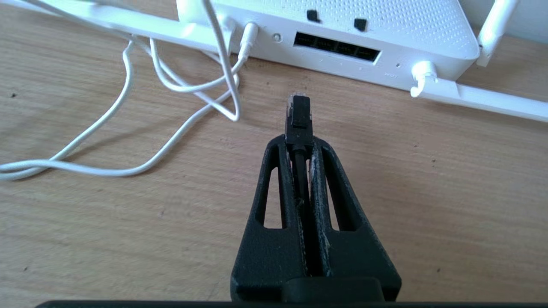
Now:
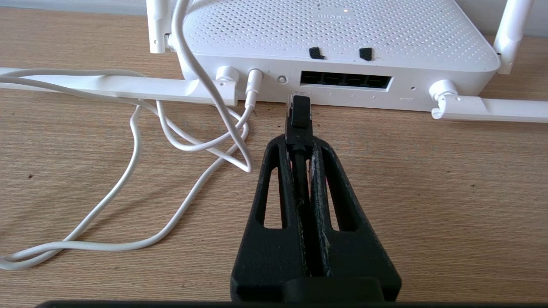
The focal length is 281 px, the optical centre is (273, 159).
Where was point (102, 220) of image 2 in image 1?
[88, 146]
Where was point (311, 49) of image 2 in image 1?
[308, 11]
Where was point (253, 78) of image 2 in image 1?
[249, 32]
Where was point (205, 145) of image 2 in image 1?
[195, 91]
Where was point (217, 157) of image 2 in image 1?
[206, 104]
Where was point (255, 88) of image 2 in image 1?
[250, 41]
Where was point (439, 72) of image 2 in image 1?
[424, 53]
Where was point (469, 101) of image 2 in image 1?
[445, 84]
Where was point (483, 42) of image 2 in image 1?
[469, 32]
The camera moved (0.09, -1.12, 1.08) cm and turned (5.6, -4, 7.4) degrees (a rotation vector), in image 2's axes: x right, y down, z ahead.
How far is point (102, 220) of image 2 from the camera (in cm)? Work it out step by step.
Match in image 1: (88, 146)
Lens distortion: small
Corrected for the turn = (88, 146) rotated by (-5.6, 4, -7.4) degrees = (116, 195)
Shift in y = 195 - 220 = -25 px
Pixels from centre = 195 - 159 = 36 px
Depth = (focal length * move down - pixels from centre * move ahead) / shift = (281 * (-1.12) - 36 * 1.08) / (-25) = (-314.72 - 38.88) / (-25) = -353.6 / (-25) = 14.1 cm
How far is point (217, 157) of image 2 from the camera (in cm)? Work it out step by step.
Match in image 1: (206, 104)
Lens distortion: small
Corrected for the turn = (206, 104) rotated by (-5.6, 4, -7.4) degrees = (223, 140)
Shift in y = 140 - 157 = -17 px
Pixels from centre = 140 - 159 = -19 px
Depth = (focal length * move down - pixels from centre * move ahead) / shift = (281 * (-1.12) - (-19) * 1.08) / (-17) = (-314.72 - (-20.52)) / (-17) = -294.2 / (-17) = 17.3 cm
